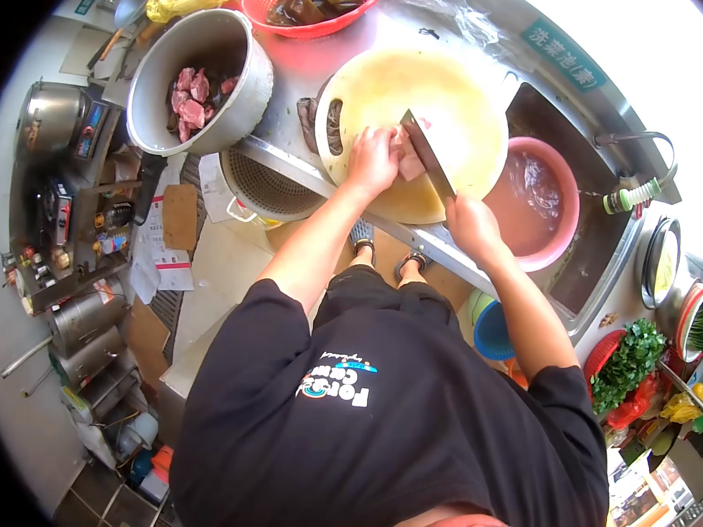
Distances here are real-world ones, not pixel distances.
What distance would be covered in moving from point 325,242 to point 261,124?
32.4cm

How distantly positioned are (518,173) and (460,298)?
2.693 feet

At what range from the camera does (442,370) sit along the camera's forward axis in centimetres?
25.4

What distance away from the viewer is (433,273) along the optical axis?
1.231m

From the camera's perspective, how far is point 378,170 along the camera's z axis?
1.293ft

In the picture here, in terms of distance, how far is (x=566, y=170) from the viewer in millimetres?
541

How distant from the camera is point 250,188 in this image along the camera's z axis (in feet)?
2.059

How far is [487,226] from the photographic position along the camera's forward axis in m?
0.353

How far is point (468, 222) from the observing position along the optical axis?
35.8 centimetres

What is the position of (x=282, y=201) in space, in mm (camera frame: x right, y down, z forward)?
(-172, -152, 646)

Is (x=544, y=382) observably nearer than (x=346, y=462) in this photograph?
No

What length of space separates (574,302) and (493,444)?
670mm

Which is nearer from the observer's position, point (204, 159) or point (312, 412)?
point (312, 412)

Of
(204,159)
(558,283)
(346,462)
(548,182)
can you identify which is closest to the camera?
(346,462)

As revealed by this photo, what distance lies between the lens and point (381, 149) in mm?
394

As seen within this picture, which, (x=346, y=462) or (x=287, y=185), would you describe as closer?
(x=346, y=462)

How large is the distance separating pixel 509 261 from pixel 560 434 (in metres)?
0.236

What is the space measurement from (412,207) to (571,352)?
0.393 metres

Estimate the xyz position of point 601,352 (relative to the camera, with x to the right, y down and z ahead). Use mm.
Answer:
(749, 268, 523)

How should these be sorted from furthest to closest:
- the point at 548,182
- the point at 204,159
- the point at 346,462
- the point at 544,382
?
the point at 204,159 > the point at 548,182 > the point at 544,382 > the point at 346,462

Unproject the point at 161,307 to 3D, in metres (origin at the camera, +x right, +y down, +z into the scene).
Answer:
(-1.282, 0.282, 1.471)

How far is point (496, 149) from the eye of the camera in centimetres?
44.4

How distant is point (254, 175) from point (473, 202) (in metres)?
0.533
